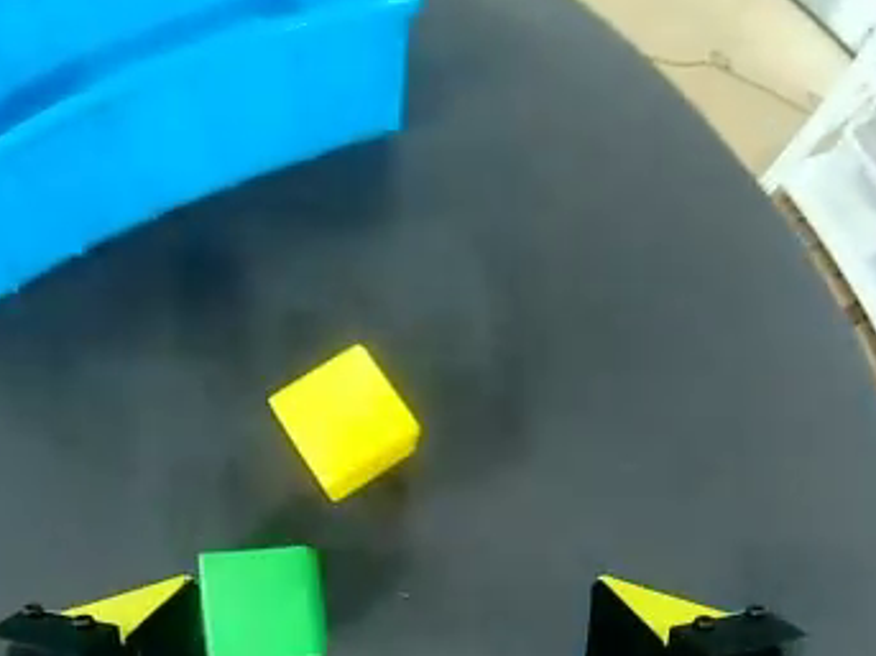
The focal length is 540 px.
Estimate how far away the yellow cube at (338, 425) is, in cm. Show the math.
Physical size ≈ 2.9 cm
Edge pixels: (298, 452), (393, 391)
Apparent size = √((393 − 298)² + (452 − 391)²) = 113 px
Depth = focal length × physical size ÷ apparent size = 540 × 2.9 ÷ 113 = 13.9 cm
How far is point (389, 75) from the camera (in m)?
0.179
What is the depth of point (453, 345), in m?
0.177
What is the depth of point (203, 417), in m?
0.166
